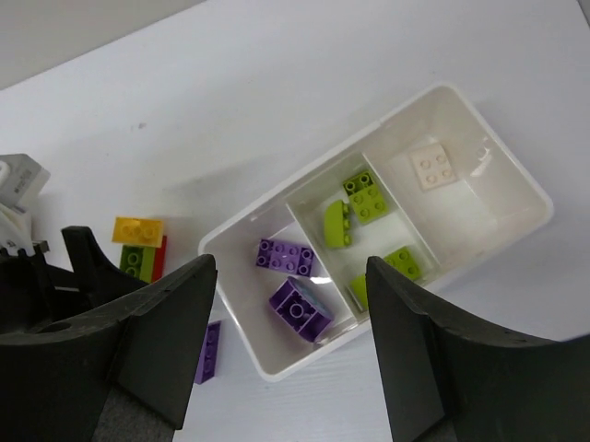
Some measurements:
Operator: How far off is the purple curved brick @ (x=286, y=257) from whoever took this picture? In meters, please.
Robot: ~0.381m
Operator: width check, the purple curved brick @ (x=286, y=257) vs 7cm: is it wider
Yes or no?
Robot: no
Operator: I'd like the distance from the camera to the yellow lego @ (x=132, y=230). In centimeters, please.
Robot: ~41.4cm
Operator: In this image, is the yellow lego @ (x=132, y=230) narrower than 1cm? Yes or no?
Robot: no
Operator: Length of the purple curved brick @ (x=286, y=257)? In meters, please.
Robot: ~0.060m
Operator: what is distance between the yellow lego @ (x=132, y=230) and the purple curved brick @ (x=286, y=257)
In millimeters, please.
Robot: ~184mm
